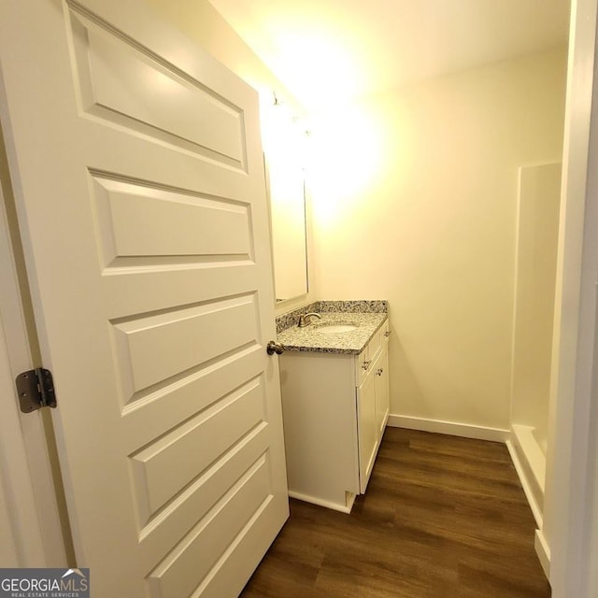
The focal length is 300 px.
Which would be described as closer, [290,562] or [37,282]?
[37,282]

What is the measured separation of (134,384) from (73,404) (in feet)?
0.47

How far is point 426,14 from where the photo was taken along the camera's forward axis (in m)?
1.49

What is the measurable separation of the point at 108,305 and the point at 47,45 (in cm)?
55

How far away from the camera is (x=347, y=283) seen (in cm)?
241

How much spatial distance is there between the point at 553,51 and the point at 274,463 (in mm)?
2780

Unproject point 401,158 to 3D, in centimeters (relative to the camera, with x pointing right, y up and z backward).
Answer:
(73, 100, -214)

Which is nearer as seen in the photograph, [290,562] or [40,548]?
[40,548]

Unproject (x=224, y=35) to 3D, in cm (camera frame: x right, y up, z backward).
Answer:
(-36, 128, -146)

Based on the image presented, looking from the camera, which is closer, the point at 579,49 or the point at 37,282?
the point at 579,49

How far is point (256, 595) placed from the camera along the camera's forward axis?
1.21m

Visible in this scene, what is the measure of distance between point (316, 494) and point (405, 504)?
48 centimetres

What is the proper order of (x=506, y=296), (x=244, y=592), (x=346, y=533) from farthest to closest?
(x=506, y=296) → (x=346, y=533) → (x=244, y=592)

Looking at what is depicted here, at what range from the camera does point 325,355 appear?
153 cm

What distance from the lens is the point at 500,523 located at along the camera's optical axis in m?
1.48

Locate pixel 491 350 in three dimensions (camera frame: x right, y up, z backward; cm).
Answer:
(135, -36, -210)

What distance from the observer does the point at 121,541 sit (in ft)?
2.49

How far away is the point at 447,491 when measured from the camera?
66.9 inches

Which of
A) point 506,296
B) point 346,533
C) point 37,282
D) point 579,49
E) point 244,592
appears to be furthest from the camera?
point 506,296

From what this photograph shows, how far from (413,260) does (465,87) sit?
3.76ft

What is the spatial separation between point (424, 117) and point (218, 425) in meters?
2.27

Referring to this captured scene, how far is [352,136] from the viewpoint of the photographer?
7.34ft

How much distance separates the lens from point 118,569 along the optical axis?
0.75m
